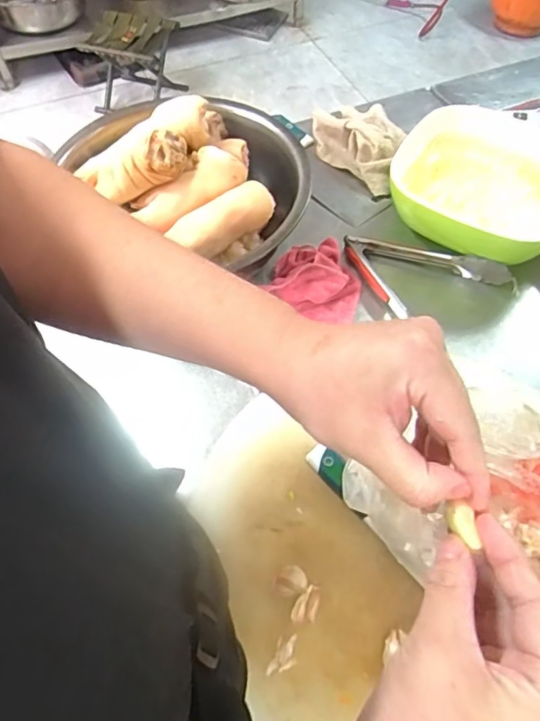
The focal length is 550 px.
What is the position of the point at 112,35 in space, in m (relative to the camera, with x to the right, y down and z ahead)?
(-0.652, -1.344, 2.195)

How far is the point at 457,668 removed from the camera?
0.230 metres

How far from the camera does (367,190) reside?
85.8 cm

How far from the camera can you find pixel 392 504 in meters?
0.423

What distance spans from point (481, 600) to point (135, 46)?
9.096 feet

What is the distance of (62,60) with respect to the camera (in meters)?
2.404

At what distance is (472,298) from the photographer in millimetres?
744

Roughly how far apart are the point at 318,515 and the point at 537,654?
0.339 m

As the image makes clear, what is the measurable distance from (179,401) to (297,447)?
16.7 cm

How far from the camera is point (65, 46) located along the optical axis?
2364 millimetres

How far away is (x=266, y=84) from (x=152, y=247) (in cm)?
252.6

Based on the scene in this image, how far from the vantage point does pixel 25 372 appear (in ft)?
0.790

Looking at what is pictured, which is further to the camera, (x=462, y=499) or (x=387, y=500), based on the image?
(x=387, y=500)

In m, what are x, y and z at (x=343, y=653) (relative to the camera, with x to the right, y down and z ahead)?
(0.065, 0.252, 0.501)

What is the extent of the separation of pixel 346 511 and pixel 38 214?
1.313ft

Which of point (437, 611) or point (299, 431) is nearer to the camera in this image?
point (437, 611)

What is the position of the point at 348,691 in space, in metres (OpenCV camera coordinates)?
(0.066, 0.274, 0.487)

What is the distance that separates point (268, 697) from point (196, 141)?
2.048 ft

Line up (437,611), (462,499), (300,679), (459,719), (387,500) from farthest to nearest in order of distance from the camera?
(300,679)
(387,500)
(462,499)
(437,611)
(459,719)

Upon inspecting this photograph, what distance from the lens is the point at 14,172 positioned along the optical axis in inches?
12.62

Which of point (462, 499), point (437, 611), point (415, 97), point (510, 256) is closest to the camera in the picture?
point (437, 611)

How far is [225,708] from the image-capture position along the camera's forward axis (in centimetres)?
34.6

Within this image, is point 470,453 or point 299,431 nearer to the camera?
point 470,453
